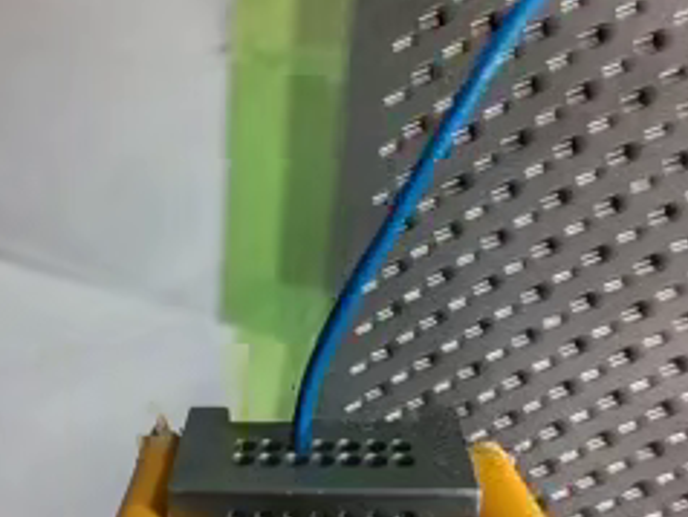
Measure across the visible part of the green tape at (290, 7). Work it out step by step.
Actual size ≈ 4.8 cm
Opposite edges: (229, 191), (332, 199)
Size in pixels = √((332 - 229)² + (199 - 191)²) = 103 px
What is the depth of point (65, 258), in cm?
43.4
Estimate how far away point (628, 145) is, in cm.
33.2
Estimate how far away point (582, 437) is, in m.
0.380
